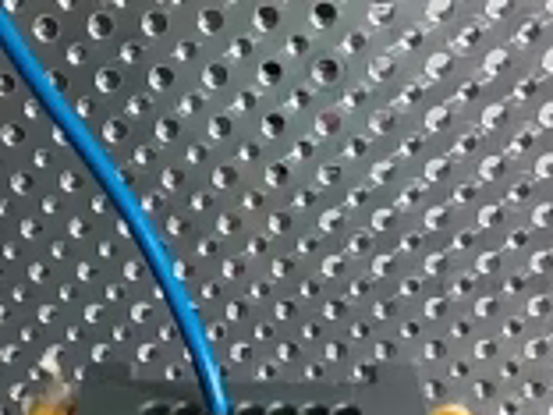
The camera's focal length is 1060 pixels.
The picture puts the surface at (214, 172) at a depth of 409 millimetres.
The depth of the surface at (451, 154) is 399 millimetres.
The z-distance from the camera to the surface at (469, 367) is 439 millimetres.
The real-world distance between the surface at (451, 154) and the surface at (501, 136) is approximately 19 millimetres.
